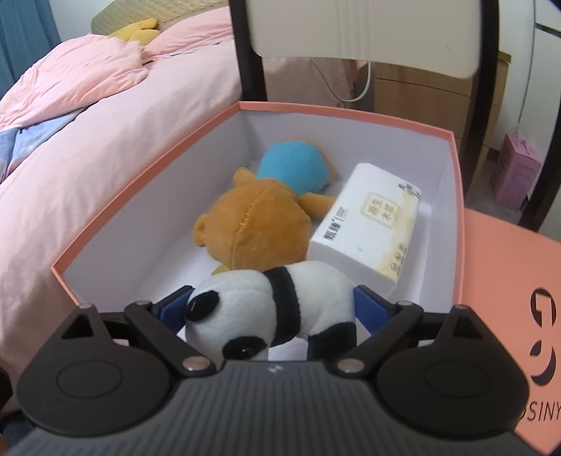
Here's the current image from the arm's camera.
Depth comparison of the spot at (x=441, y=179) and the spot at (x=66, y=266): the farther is the spot at (x=441, y=179).
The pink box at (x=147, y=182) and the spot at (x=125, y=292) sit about 13.3 cm from each other.
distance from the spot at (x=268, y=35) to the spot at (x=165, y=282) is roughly 34.8 cm
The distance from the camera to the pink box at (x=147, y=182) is 27.4 cm.
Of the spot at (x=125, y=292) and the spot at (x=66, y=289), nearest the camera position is the spot at (x=66, y=289).
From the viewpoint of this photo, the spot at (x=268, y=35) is 28.5 cm away.
